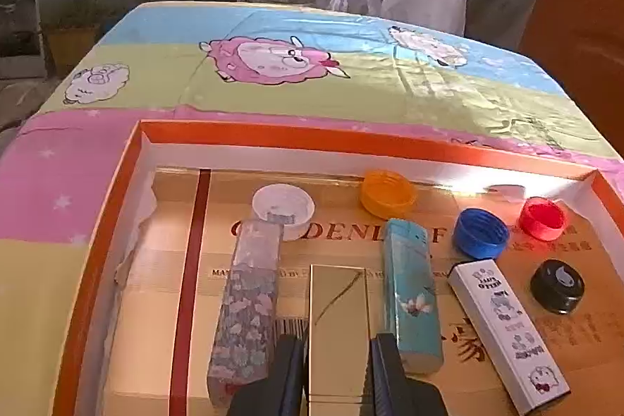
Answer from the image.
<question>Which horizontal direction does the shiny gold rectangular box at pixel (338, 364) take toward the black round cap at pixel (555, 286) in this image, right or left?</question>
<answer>right</answer>
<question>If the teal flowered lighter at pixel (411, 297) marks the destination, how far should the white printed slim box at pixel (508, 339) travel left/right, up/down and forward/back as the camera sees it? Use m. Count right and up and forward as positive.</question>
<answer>(-0.042, 0.019, 0.005)</answer>
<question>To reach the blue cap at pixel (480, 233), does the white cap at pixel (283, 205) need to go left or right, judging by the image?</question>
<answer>right</answer>
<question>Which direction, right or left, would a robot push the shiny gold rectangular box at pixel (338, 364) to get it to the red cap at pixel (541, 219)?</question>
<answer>right</answer>
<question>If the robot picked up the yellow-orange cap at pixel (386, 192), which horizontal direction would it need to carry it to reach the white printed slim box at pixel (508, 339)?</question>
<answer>right</answer>
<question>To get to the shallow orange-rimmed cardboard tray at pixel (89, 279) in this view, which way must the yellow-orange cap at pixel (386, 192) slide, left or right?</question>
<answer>left</answer>
